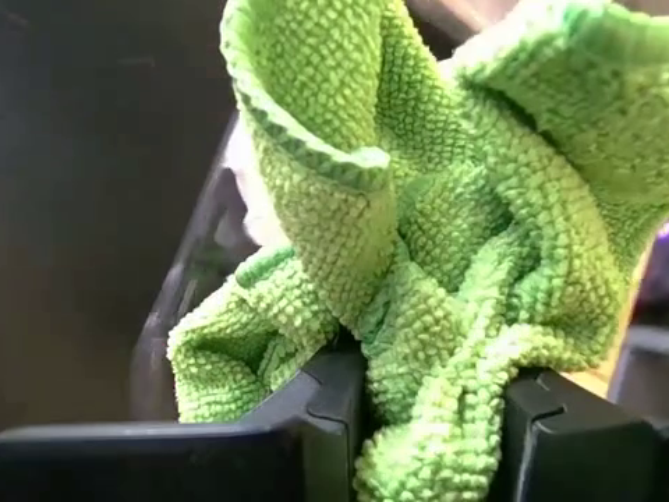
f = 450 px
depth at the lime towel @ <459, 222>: 9 centimetres
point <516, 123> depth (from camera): 8 centimetres
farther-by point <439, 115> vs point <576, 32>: 3 centimetres
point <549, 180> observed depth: 8 centimetres
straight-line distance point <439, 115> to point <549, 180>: 3 centimetres
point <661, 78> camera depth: 7 centimetres
